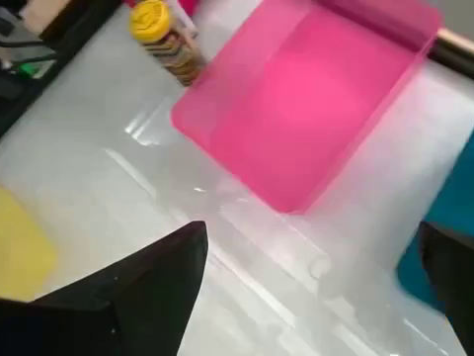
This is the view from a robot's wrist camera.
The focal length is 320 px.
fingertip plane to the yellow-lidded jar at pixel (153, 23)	0.28 m.
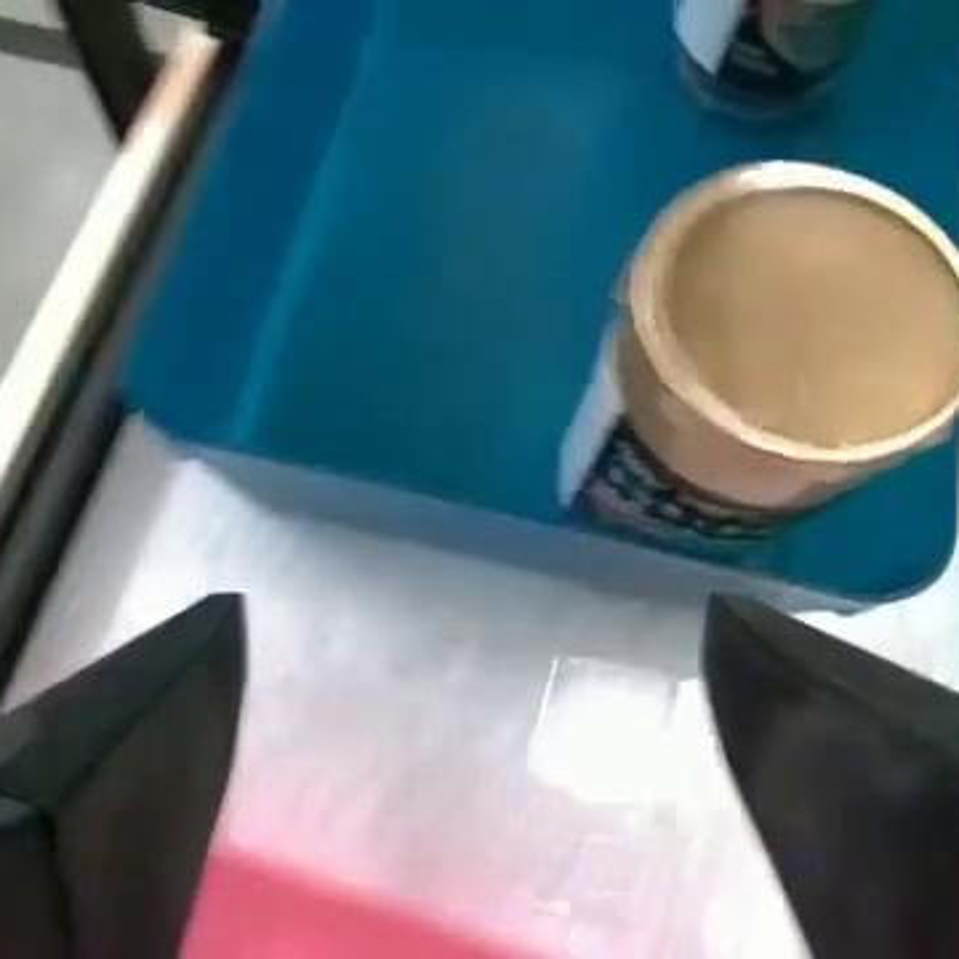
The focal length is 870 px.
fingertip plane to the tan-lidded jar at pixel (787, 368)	0.04 m.
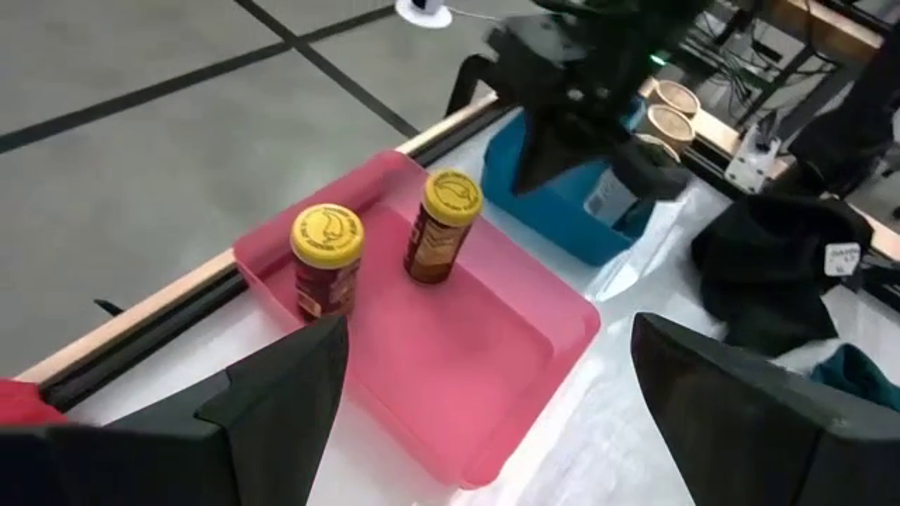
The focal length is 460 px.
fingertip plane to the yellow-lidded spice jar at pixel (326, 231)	0.20 m.
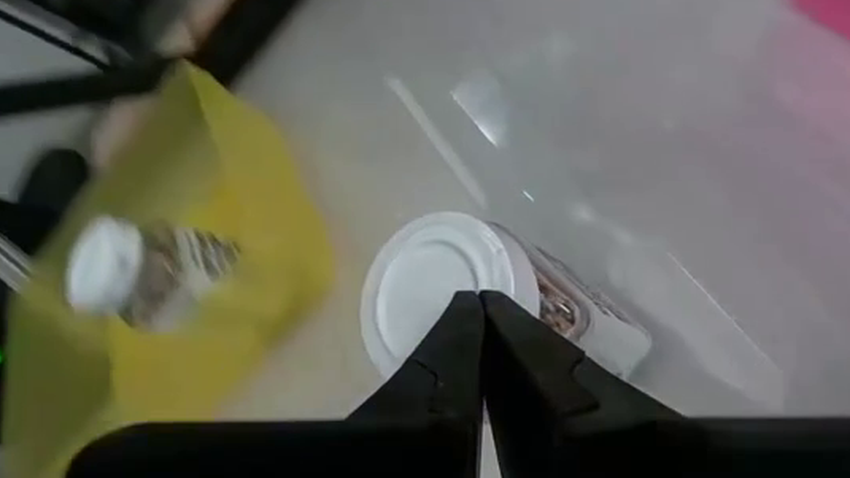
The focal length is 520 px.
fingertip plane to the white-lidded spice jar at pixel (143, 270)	0.13 m.
